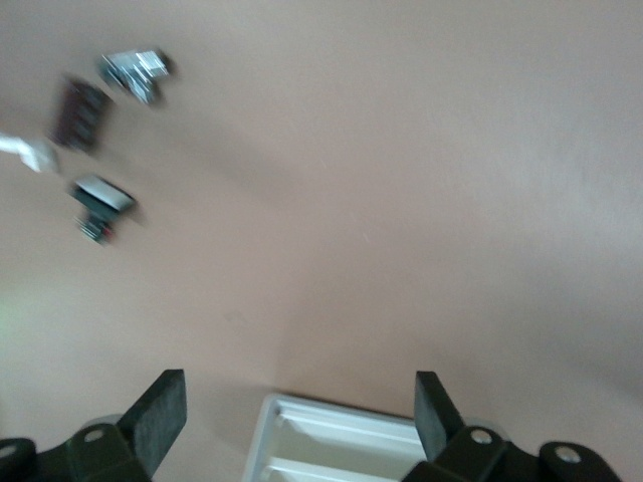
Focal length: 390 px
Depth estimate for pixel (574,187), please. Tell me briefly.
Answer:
Around 13.9in.
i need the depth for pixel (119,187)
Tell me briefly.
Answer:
It's about 15.7in away.
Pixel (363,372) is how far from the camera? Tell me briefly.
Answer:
Roughly 17.5in.
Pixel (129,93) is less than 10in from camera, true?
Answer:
no
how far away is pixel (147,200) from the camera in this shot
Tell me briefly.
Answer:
Roughly 15.7in.
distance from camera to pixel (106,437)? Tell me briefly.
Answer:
Roughly 4.1in.
